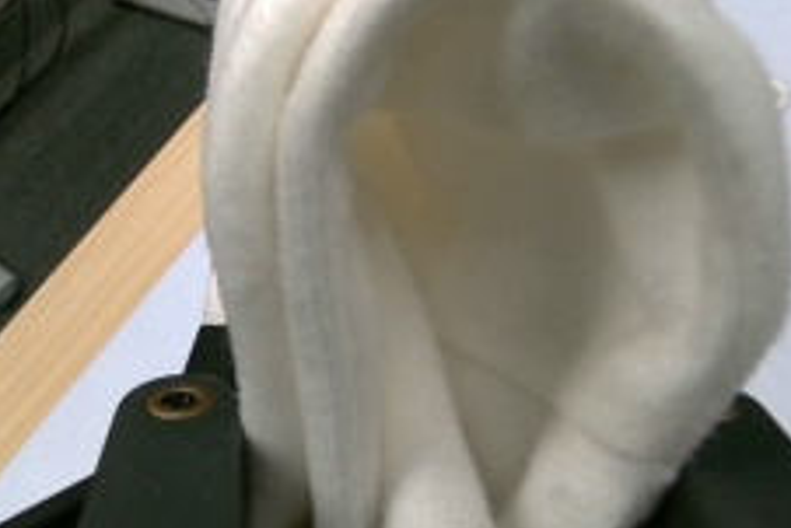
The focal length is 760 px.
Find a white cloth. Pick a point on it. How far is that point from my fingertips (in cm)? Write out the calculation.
Where the fingertips would meet: at (412, 320), depth: about 11.2 cm
White cloth: at (495, 162), depth: about 7.2 cm
Ahead = object depth - fingertip depth = 7.2 - 11.2 = -4.0 cm
Right of the fingertips: about 0.4 cm
Down from the fingertips: about -1.7 cm
Total distance = sqrt(ahead^2 + right^2 + down^2) = sqrt((-4.0)^2 + 0.4^2 + (-1.7)^2) = 4.4 cm
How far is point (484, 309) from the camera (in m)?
0.08
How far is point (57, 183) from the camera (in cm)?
149.5
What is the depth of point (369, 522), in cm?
7.0
